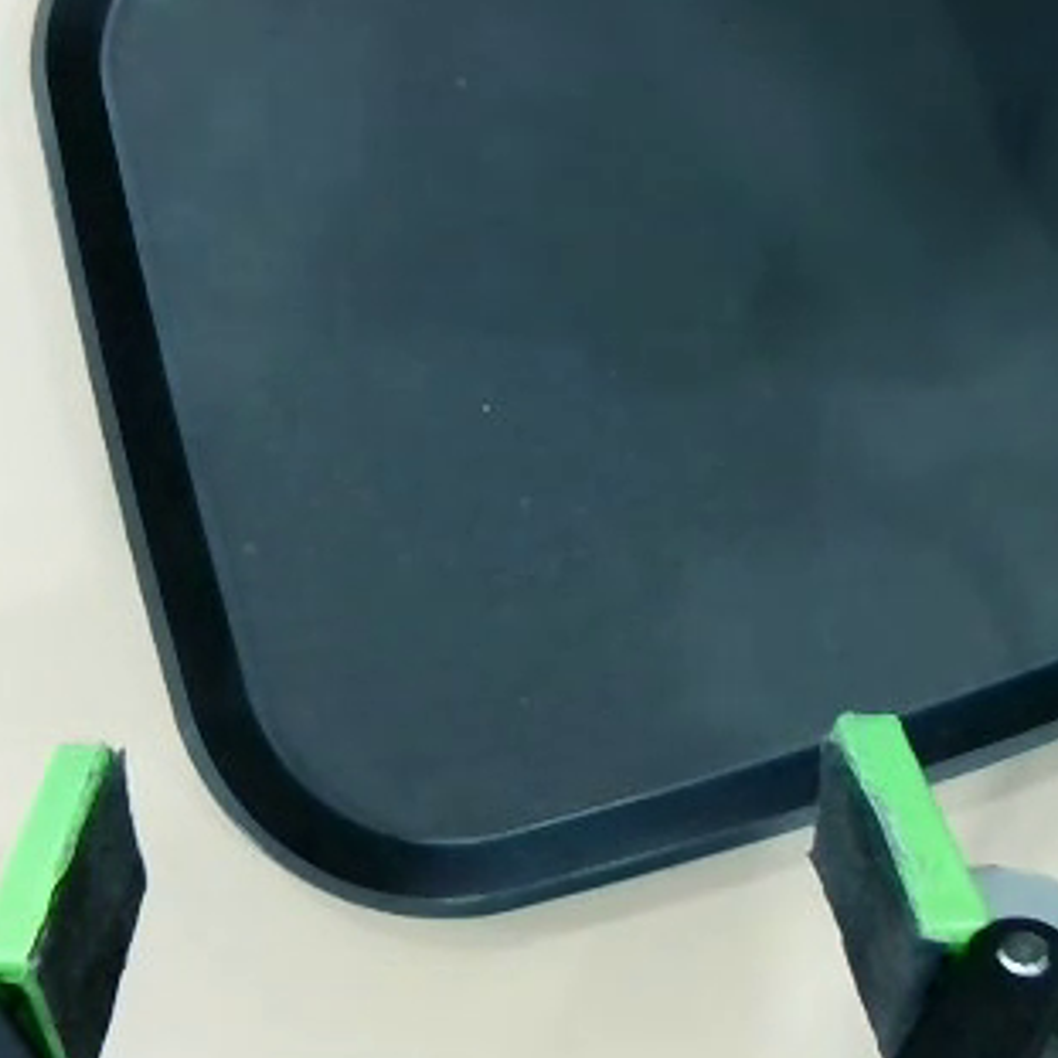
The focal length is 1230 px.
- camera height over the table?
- 10.7in.
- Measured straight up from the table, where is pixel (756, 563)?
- 0.0in.
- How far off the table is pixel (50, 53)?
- 0.6in.
